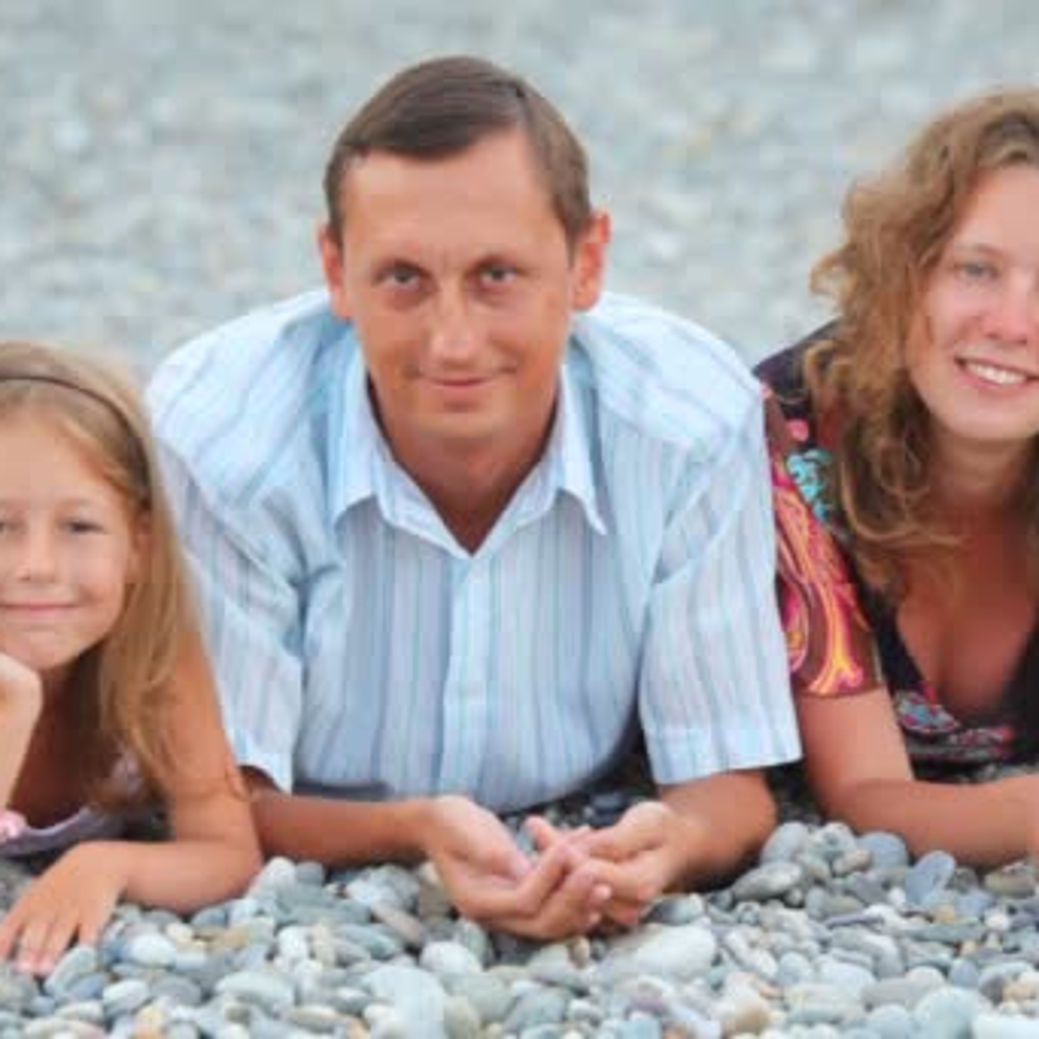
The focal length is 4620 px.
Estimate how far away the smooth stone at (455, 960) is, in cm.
651.2
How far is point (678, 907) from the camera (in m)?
7.00
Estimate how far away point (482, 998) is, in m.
6.21
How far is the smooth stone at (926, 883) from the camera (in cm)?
734.0
